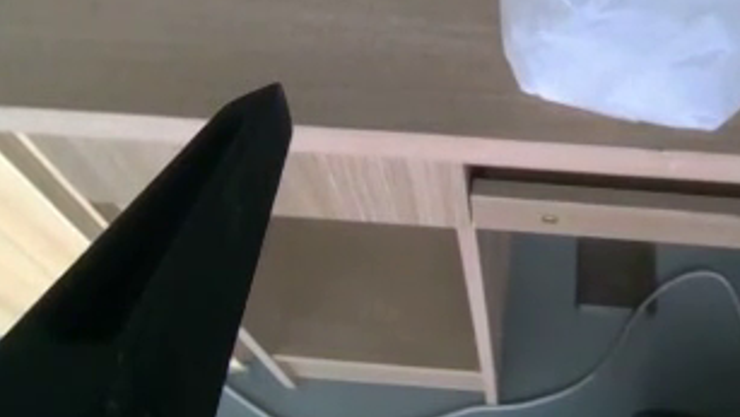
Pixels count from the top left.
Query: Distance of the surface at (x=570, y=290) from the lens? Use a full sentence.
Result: The surface at (x=570, y=290) is at a depth of 113.7 centimetres.
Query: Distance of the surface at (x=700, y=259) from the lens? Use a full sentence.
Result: The surface at (x=700, y=259) is at a depth of 113.3 centimetres.
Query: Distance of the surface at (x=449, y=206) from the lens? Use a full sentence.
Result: The surface at (x=449, y=206) is at a depth of 55.9 centimetres.
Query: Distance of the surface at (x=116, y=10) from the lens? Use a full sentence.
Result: The surface at (x=116, y=10) is at a depth of 53.4 centimetres.
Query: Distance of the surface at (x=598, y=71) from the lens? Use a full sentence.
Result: The surface at (x=598, y=71) is at a depth of 40.4 centimetres.
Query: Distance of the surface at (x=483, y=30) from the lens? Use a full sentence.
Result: The surface at (x=483, y=30) is at a depth of 48.7 centimetres.
